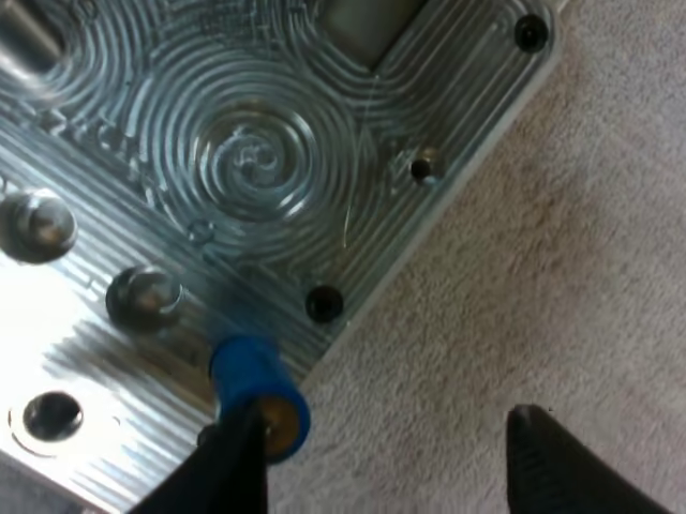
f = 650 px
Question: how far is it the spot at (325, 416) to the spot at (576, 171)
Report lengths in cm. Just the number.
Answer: 13.3

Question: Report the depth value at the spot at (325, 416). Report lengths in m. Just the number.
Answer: 0.239

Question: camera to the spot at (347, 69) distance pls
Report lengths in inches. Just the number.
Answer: 6.7

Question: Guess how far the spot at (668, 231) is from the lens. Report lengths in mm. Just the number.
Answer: 267

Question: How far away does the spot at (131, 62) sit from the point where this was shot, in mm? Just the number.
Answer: 157

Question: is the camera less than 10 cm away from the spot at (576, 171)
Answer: No.

